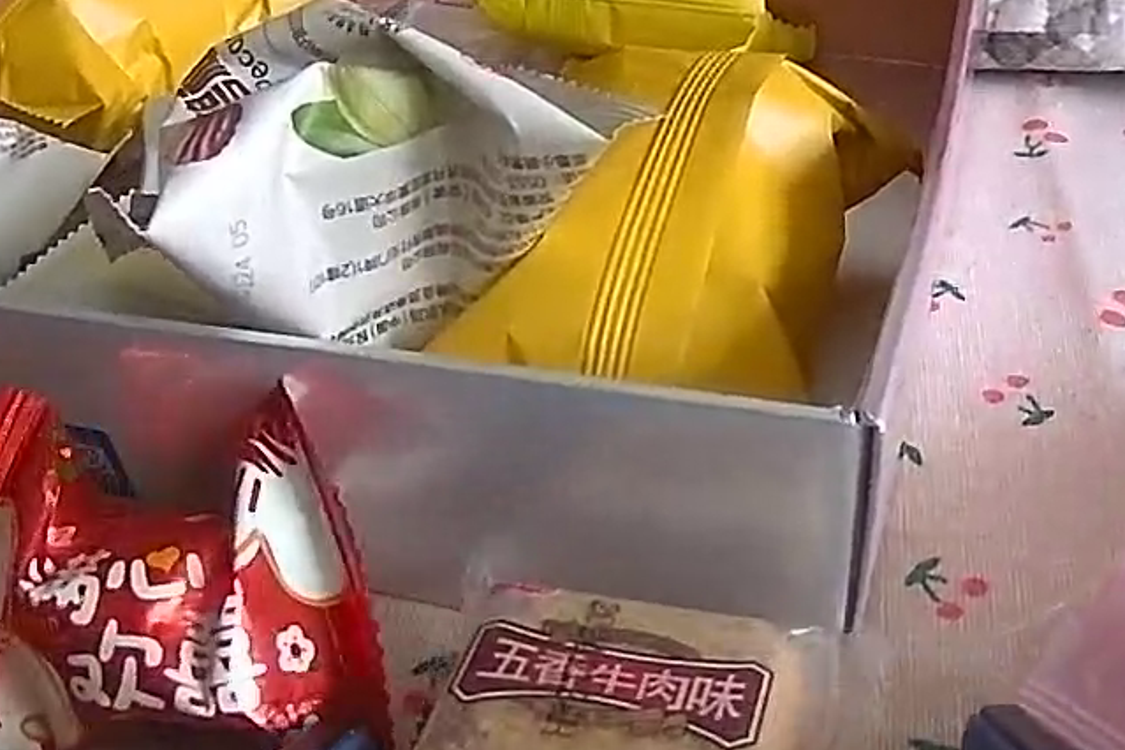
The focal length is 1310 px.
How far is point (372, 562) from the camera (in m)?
0.181
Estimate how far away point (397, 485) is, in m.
0.168
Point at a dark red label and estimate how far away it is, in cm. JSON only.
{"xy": [506, 666], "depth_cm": 14.9}
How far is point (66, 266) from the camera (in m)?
0.226
